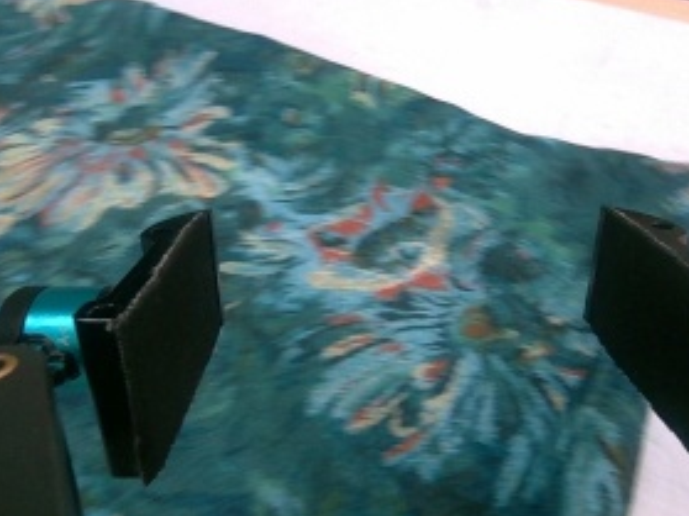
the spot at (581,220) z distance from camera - 191 mm
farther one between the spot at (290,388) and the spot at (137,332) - the spot at (290,388)
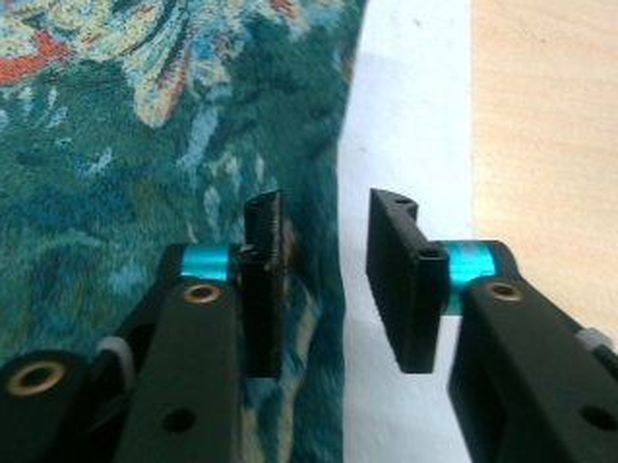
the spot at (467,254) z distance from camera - 83 mm
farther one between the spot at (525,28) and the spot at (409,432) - the spot at (525,28)
